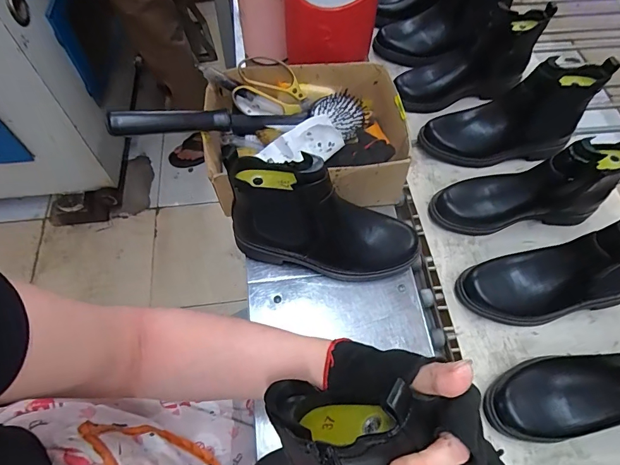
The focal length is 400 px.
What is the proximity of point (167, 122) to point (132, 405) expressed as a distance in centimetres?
34.2

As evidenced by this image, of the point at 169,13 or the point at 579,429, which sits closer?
the point at 579,429

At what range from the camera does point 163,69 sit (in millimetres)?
1475

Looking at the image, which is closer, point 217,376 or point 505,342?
point 217,376

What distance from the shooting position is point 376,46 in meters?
0.796

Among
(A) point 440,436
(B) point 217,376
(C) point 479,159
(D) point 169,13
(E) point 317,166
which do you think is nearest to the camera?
(A) point 440,436

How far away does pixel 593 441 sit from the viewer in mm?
484

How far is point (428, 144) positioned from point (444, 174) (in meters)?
0.062

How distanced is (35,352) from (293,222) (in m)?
0.297

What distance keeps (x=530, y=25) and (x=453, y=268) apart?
41.6 cm

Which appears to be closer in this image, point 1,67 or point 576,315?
point 576,315

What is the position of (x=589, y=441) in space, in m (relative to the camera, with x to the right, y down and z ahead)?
(0.339, 0.254, 0.482)

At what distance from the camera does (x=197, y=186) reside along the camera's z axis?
58.84 inches

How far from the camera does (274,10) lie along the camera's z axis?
2.218ft

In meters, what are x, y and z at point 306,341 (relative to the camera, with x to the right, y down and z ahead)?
(-0.003, 0.088, 0.320)

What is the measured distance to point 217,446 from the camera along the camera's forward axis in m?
0.467

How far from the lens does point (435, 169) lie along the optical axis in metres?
0.672

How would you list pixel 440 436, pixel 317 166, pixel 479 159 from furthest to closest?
pixel 479 159 → pixel 317 166 → pixel 440 436

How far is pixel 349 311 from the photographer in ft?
1.764

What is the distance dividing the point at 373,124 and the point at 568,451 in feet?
1.641

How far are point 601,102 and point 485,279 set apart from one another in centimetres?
55.3

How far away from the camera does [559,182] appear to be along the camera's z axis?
0.531m

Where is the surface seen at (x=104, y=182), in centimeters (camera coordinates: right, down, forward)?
(-69.1, -16.9, 133.7)
